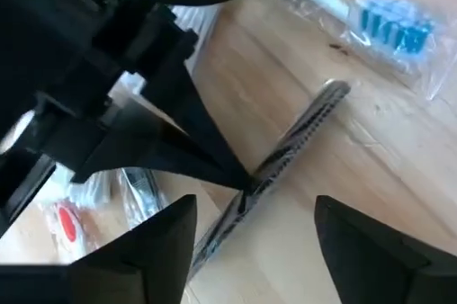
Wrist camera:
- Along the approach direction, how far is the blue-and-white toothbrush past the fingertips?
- Approx. 4.3 cm
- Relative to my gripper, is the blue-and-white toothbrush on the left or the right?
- Right
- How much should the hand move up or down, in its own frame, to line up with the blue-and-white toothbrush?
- 6.6 cm up
